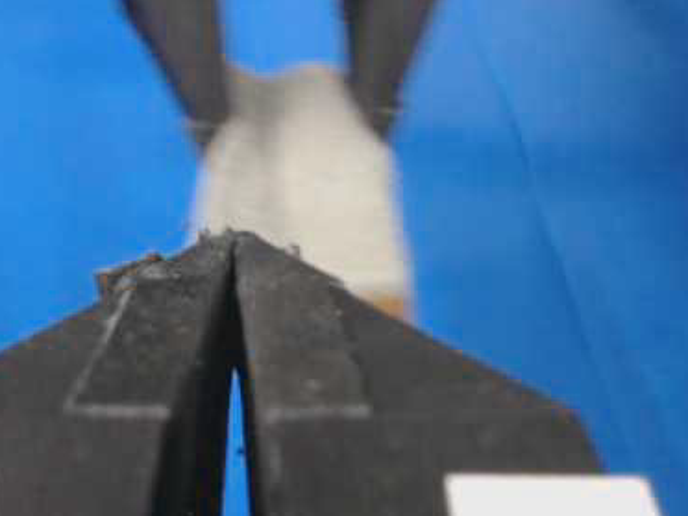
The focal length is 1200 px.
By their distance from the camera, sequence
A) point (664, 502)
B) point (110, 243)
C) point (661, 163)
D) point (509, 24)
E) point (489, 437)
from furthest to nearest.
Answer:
point (509, 24)
point (661, 163)
point (110, 243)
point (664, 502)
point (489, 437)

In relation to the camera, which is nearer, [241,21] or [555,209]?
[555,209]

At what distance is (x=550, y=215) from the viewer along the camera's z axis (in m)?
0.55

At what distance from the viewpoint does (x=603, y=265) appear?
53.2 cm

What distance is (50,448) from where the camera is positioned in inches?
3.04

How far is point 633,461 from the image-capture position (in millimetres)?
455

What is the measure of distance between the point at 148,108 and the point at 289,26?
104 millimetres

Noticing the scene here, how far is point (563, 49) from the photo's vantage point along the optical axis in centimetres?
65.1

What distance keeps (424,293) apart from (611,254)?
88mm

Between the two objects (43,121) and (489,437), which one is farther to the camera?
(43,121)

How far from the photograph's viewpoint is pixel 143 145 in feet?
1.86

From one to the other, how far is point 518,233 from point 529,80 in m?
0.12

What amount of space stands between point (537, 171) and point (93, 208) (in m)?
0.21

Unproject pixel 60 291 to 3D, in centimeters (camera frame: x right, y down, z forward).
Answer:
(-11.8, 1.4, 49.3)

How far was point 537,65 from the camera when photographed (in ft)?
2.09

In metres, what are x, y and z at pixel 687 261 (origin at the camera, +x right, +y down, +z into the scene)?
(0.149, 0.001, 0.538)

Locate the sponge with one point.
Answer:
(302, 193)

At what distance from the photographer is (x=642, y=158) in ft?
1.93
